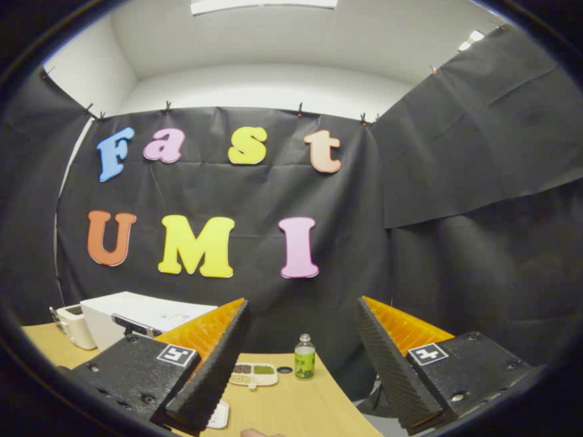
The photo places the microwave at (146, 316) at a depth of 45.3 centimetres.
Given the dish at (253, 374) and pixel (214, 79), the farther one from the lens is pixel (214, 79).
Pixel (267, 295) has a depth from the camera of 85.1 centimetres.
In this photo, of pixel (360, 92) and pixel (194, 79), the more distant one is pixel (360, 92).
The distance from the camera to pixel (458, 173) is 55.8 centimetres.
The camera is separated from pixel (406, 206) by 85.0 centimetres.
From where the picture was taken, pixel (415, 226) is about 79.3 centimetres away.
